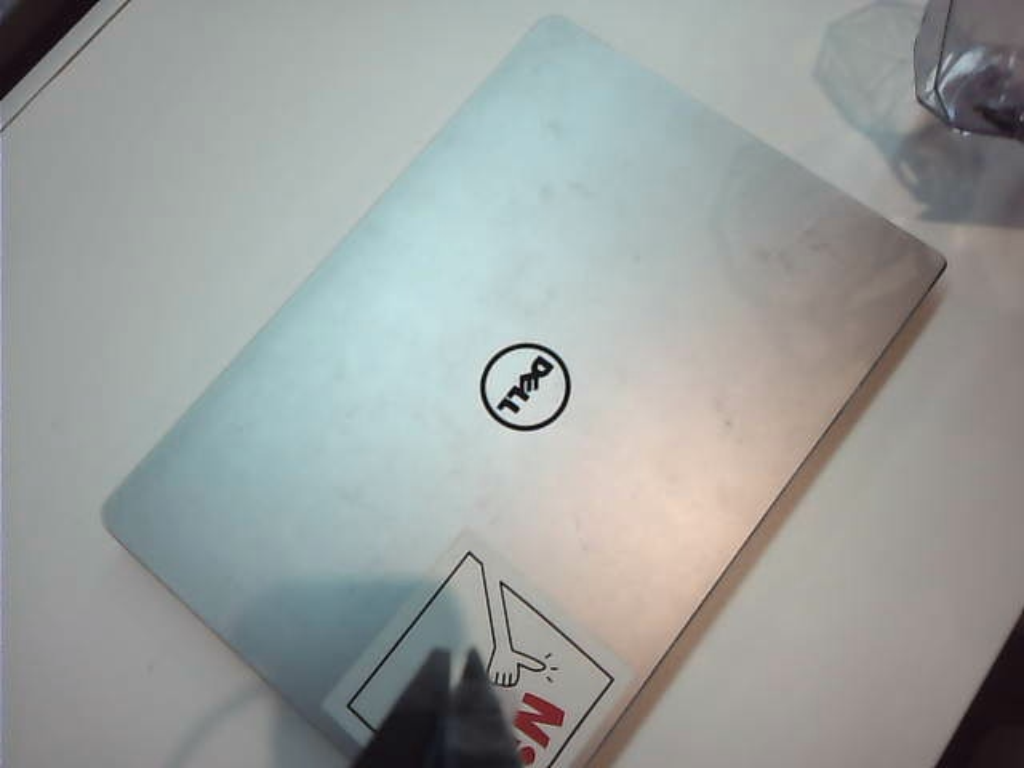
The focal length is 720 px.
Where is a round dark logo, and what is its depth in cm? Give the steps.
Pixel: (524, 383)
Endpoints: (480, 386), (570, 386)
Apparent size = 570 - 480 = 90 px
Physical size ≈ 4.0 cm
Depth = focal length * physical size / apparent size = 720 * 4.0 / 90 = 32.0 cm
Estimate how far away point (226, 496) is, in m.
0.32
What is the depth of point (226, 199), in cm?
37.6
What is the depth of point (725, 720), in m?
0.30
